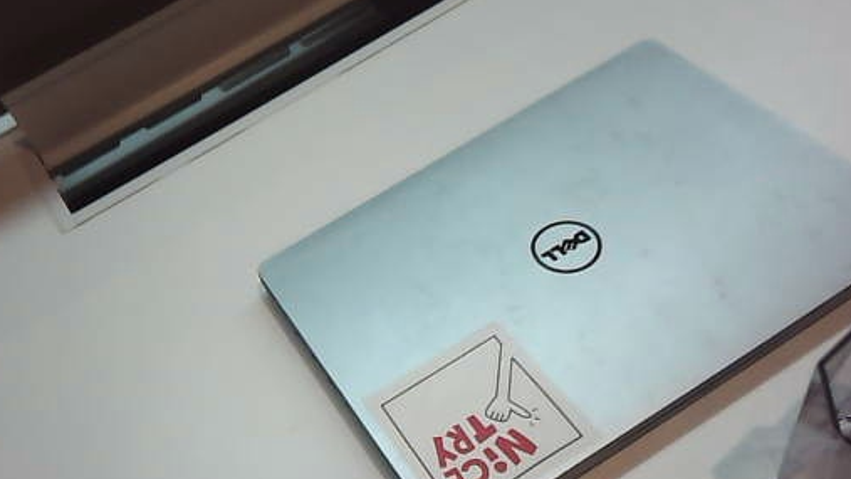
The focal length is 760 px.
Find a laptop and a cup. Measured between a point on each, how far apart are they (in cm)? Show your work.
Laptop: at (578, 276), depth ≈ 44.4 cm
Cup: at (821, 478), depth ≈ 37.2 cm
Gap across the image ≈ 14.1 cm
Depth gap = 44.4 - 37.2 = 7.2 cm
Distance = √(gap across the image² + depth gap²) = √(14.1² + 7.2²) = 15.8 cm
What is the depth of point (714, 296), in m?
0.420
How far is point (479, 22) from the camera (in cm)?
62.3
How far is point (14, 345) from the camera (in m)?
0.534
